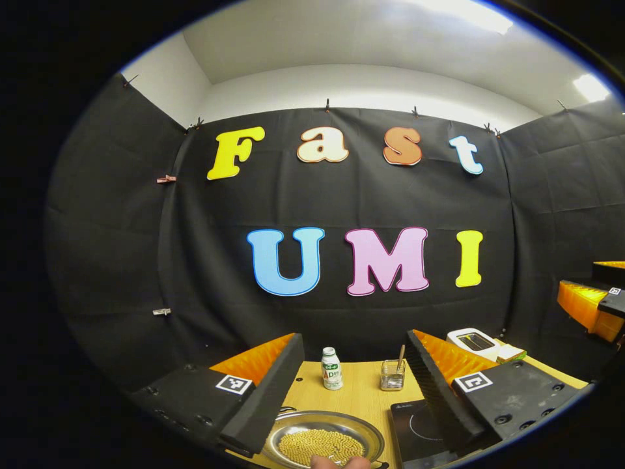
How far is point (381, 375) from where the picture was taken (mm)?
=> 503 millimetres
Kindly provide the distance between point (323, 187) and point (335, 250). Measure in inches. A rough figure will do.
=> 11 inches
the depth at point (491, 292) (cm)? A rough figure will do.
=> 64 centimetres
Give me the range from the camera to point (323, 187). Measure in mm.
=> 798 millimetres
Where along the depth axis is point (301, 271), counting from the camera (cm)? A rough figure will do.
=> 78 centimetres
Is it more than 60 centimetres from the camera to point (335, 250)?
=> yes
